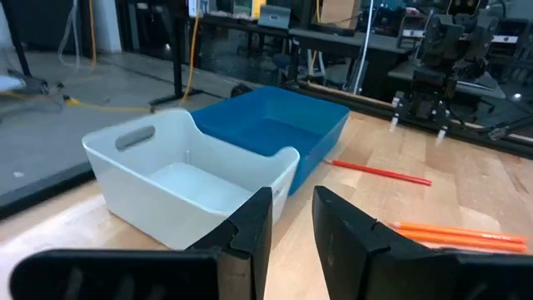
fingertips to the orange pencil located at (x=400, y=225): 27.6cm
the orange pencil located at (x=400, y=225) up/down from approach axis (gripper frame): down by 14.1cm
